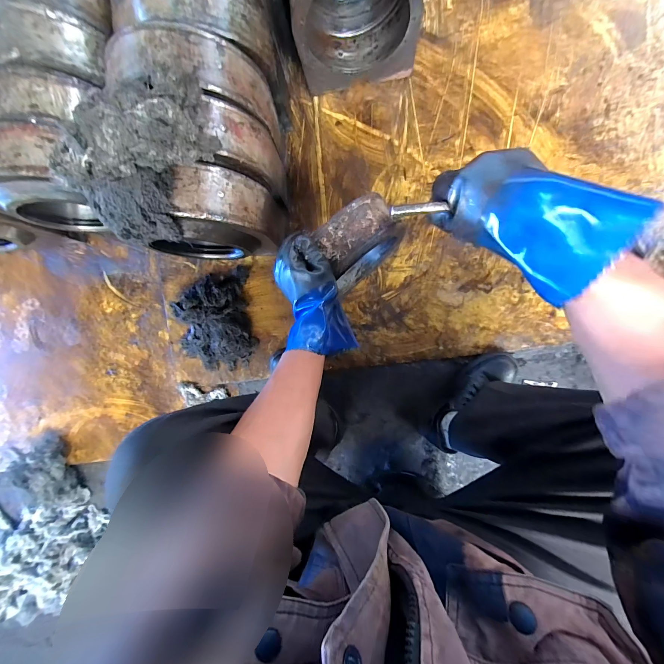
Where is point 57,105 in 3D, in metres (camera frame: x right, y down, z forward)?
(-0.482, -0.398, 0.507)

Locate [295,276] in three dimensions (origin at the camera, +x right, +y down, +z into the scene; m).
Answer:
(-0.055, -0.084, 0.443)

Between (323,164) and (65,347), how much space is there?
88.5cm

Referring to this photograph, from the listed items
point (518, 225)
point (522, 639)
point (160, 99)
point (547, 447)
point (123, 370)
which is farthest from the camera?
point (123, 370)

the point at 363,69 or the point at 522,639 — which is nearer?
the point at 522,639

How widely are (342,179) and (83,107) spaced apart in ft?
1.64

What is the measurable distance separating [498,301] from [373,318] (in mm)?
302

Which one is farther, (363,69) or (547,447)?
(363,69)

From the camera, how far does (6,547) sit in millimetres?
804

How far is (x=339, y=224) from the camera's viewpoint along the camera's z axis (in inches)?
18.34

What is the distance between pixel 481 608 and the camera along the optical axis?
197mm

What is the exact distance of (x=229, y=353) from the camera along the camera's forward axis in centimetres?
73.5

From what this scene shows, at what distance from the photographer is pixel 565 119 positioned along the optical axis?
0.64 meters

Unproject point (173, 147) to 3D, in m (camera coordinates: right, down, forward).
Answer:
(-0.216, -0.253, 0.396)

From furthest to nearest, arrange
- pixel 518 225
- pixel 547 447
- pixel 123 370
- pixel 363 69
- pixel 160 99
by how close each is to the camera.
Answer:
1. pixel 123 370
2. pixel 363 69
3. pixel 547 447
4. pixel 160 99
5. pixel 518 225

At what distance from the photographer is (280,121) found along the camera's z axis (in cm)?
66.2

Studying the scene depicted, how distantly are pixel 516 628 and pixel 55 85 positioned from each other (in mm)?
911

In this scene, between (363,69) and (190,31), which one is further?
(363,69)

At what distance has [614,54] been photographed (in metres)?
0.63

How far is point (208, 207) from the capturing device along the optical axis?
46.3 centimetres

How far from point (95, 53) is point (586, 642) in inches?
38.50

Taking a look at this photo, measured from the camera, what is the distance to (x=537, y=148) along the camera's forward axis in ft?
2.16

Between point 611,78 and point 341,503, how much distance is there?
3.325ft
